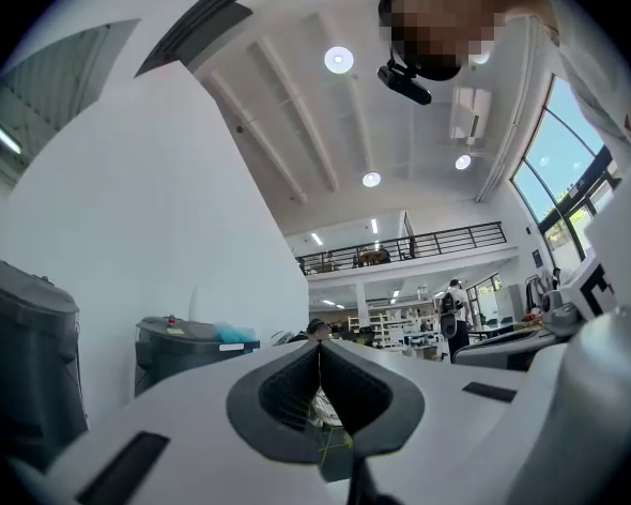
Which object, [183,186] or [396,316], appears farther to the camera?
[396,316]

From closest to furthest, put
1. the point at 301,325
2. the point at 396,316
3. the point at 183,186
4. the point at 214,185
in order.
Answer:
the point at 183,186
the point at 214,185
the point at 301,325
the point at 396,316

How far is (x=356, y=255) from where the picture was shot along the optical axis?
5660 mm

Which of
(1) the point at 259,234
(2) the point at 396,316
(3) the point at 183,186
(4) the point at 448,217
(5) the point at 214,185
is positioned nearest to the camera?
(3) the point at 183,186

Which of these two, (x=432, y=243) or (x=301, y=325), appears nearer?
(x=301, y=325)

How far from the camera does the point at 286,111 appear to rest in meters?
3.85

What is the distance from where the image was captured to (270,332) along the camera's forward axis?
1957mm

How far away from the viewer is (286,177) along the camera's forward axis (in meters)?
5.61

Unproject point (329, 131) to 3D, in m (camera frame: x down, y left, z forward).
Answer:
(-3.826, -0.435, 4.446)

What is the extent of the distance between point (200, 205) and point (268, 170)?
15.721ft

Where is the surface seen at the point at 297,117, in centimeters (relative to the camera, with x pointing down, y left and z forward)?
(-399.2, 52.9, 400.9)

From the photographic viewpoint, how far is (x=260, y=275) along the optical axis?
80.65 inches

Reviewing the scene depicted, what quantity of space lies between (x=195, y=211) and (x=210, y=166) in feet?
2.02

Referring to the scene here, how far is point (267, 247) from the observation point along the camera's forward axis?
2368 millimetres

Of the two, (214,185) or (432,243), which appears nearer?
(214,185)

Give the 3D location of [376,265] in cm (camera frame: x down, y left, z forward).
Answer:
(41.8, -196.0, 494.6)

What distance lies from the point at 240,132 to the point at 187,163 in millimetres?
3576

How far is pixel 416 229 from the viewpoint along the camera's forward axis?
5.29m

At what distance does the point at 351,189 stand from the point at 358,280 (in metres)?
3.58

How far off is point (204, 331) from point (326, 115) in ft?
18.51

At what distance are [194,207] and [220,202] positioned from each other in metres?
0.37

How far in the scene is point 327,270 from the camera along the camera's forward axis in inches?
232.21

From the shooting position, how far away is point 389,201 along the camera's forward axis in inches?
227.15
